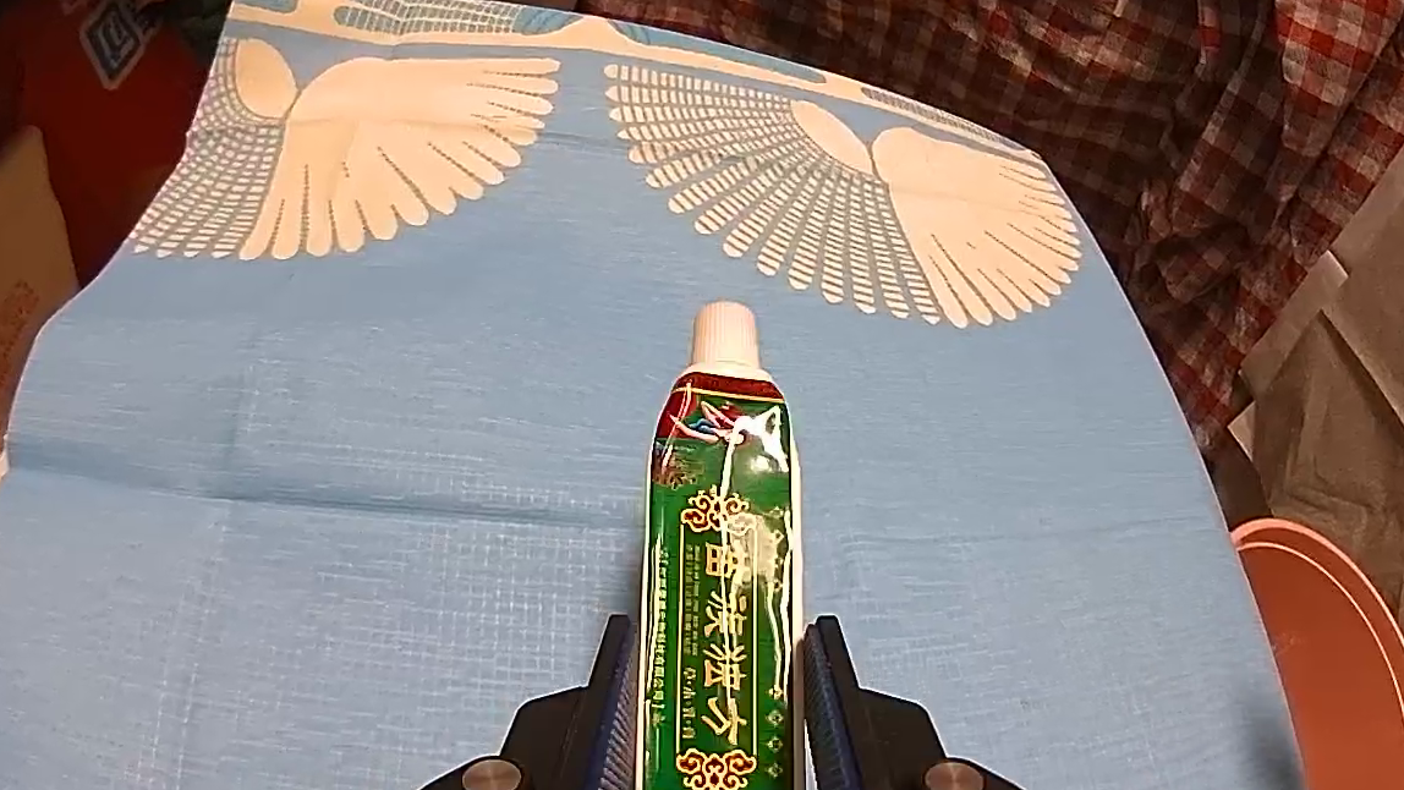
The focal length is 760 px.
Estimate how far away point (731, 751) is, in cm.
11.3
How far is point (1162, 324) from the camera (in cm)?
62.0
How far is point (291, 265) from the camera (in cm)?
24.6
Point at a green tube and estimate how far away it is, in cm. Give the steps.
Pixel: (718, 582)
Opposite edges: (641, 615), (800, 615)
Size in pixels = 800 - 641 = 159 px
True size ≈ 2.6 cm
Depth = focal length * true size / size in pixels = 760 * 2.6 / 159 = 12.4 cm
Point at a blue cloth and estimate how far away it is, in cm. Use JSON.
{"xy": [299, 449], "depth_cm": 20.4}
